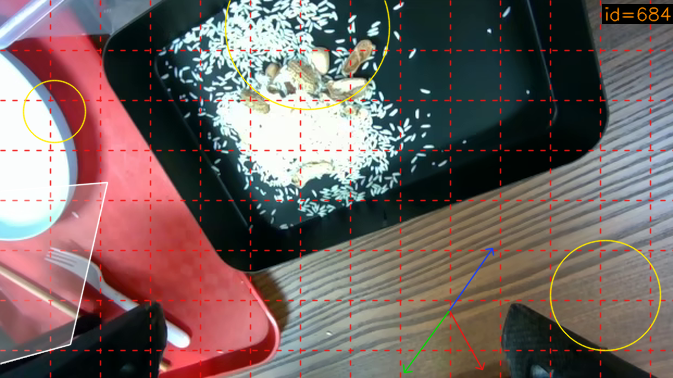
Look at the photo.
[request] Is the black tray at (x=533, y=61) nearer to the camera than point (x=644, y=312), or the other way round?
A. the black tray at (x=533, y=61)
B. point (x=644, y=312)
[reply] A.
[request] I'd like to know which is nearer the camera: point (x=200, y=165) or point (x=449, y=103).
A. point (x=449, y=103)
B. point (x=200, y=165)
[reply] A.
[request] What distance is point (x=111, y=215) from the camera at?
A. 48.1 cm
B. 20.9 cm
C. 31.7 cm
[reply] C.
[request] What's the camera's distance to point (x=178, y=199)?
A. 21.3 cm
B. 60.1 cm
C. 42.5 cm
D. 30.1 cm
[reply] D.
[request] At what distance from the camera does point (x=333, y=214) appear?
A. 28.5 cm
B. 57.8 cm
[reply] A.
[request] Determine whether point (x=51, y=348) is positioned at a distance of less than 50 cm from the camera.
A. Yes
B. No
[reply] A.
